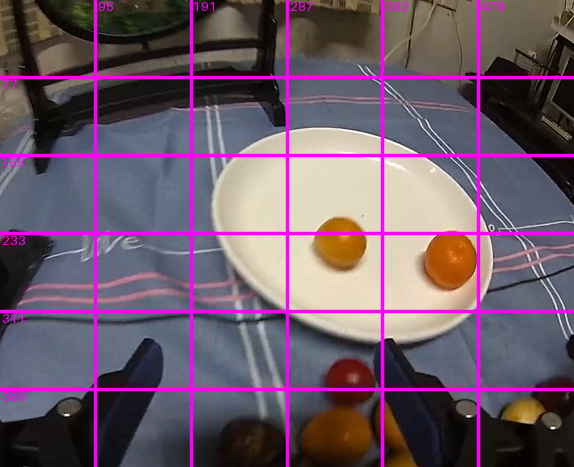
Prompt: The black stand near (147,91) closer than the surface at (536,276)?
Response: No.

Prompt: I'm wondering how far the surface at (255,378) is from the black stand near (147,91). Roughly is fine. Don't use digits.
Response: Forty centimetres.

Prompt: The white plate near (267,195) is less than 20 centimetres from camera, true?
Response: No.

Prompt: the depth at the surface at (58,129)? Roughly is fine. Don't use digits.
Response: Thirty-nine centimetres.

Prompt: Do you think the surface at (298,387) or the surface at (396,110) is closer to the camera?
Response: The surface at (298,387).

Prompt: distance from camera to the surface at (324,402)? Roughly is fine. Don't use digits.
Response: Nineteen centimetres.

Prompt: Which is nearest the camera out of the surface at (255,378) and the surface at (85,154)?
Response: The surface at (255,378).

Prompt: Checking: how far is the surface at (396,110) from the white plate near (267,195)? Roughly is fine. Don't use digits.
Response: Thirty centimetres.

